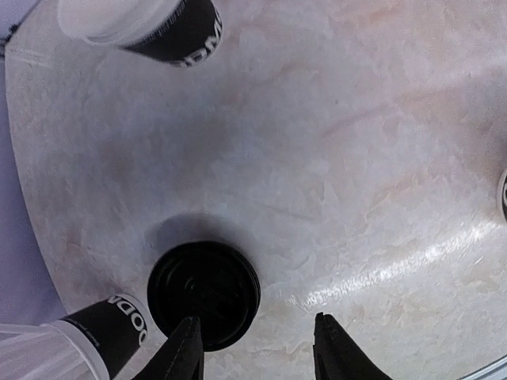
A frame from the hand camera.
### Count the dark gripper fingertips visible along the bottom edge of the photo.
There are two dark gripper fingertips.

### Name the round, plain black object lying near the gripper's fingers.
It looks like a black lid or a shallow black container.

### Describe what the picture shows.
A gripper's dark fingertips reach over a pale, marbled tabletop holding a round black object and some white-and-black containers with lettering on them.

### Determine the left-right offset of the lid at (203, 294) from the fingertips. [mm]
left: 46 millimetres

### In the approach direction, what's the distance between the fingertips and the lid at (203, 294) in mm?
approx. 109 millimetres

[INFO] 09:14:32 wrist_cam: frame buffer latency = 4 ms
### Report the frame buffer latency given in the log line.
4 ms

